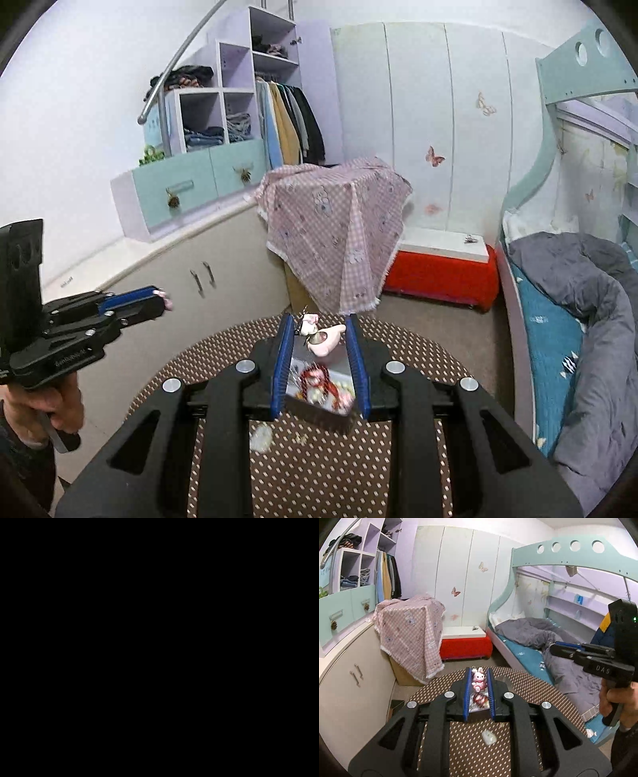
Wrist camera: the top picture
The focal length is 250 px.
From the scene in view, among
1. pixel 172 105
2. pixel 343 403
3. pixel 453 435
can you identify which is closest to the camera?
pixel 453 435

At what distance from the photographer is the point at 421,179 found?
1447mm

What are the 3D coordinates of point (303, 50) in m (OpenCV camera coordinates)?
(-0.098, -1.429, 1.232)

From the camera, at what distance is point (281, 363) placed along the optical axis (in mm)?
86

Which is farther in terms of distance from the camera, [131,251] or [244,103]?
[244,103]

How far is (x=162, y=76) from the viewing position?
0.628 meters

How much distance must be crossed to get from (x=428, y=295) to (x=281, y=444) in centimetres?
138.5

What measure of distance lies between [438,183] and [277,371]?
1.632 m

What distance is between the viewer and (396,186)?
1298mm

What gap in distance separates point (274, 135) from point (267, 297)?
875 millimetres

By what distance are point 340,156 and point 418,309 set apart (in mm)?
1124

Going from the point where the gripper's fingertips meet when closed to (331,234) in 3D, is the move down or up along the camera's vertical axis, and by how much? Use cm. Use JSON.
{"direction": "up", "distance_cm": 14.7}

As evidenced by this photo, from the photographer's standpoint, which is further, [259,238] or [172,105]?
[259,238]

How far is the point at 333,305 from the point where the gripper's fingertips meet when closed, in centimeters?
110.2

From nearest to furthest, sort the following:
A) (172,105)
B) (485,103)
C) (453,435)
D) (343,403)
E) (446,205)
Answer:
(453,435) < (343,403) < (172,105) < (485,103) < (446,205)

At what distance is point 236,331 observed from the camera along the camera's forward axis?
44.7 centimetres

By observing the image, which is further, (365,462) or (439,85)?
(439,85)

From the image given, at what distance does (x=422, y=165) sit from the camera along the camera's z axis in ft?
4.584

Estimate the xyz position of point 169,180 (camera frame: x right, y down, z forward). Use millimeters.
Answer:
(-573, -308, 788)

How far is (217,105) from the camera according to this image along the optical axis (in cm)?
91.9

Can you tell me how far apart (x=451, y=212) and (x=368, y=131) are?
77.7cm

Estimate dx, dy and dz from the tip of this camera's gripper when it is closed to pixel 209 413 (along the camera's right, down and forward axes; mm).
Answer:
(-33, 9, -72)

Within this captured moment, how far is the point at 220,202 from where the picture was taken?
1.043 metres

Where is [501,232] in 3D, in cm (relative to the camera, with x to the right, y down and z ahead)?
(117.8, -17.6, 125.0)

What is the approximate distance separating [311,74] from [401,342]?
1.681 metres

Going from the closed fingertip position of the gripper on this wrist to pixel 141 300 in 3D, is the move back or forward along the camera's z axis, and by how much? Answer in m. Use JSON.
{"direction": "forward", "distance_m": 0.022}

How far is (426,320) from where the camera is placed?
133.3 centimetres
